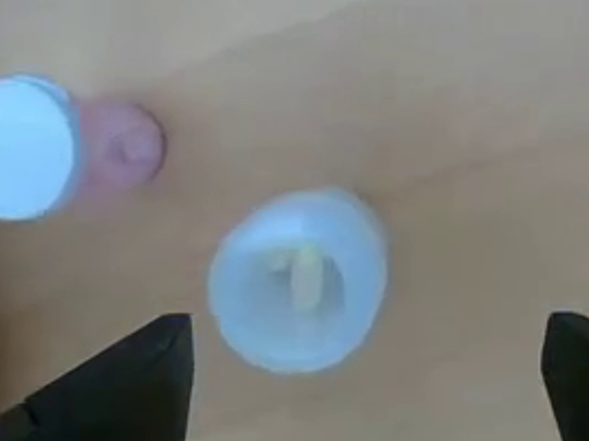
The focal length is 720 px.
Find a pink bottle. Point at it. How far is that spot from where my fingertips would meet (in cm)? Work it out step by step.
Where the fingertips would meet: at (363, 350), depth ≈ 11.0 cm
Pink bottle: at (43, 151), depth ≈ 13.5 cm
Ahead = object depth - fingertip depth = 13.5 - 11.0 = 2.5 cm
Right of the fingertips ≈ -5.8 cm
Down from the fingertips ≈ -3.3 cm
Straight-line distance = sqrt(ahead^2 + right^2 + down^2) = sqrt(2.5^2 + (-5.8)^2 + (-3.3)^2) = 7.1 cm
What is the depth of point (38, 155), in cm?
13.5
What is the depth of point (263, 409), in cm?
19.9
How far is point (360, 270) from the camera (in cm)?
13.6
